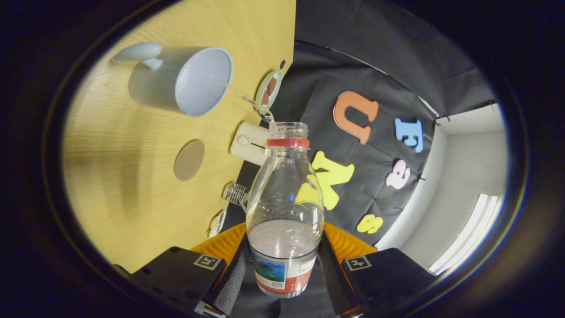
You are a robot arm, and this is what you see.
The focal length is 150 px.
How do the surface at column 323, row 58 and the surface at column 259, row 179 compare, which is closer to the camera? The surface at column 259, row 179.
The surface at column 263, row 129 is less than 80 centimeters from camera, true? Yes.
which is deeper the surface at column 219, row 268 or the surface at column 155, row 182 The surface at column 155, row 182.
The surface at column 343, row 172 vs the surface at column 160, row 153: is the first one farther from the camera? Yes.
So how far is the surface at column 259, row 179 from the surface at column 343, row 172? 87.1 centimeters.
